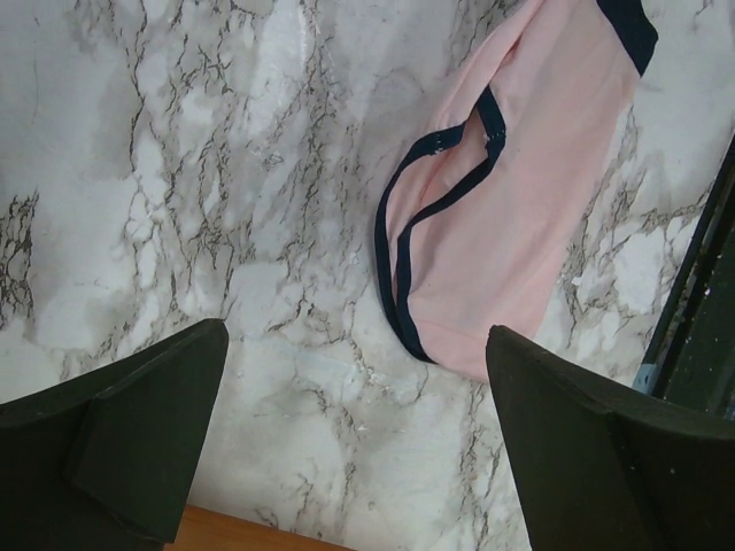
[request] Between point column 48, row 168 and point column 699, row 369, what's closest to the camera? Answer in a sentence.
[reply] For point column 48, row 168 versus point column 699, row 369, closer to the camera is point column 48, row 168.
[request] So is point column 44, row 28 further from the camera than 8.8 centimeters, would you say? True or false?
[reply] True
[request] How far into the scene is point column 161, row 154, counting from the camera? Answer in a sentence.
[reply] From the lens, point column 161, row 154 is about 22.9 centimeters away.
[request] In three-dimensional space, how far apart are point column 44, row 28 and point column 168, row 317? Answer in a sentence.
[reply] A straight line from point column 44, row 28 to point column 168, row 317 would be 15.0 centimeters long.
[request] distance camera point column 168, row 317
Answer in a sentence.
[reply] The picture puts point column 168, row 317 at a depth of 23.9 centimeters.
[request] Find the distance between point column 232, row 266 and the camera. Answer in a sentence.
[reply] From the lens, point column 232, row 266 is about 24.3 centimeters away.
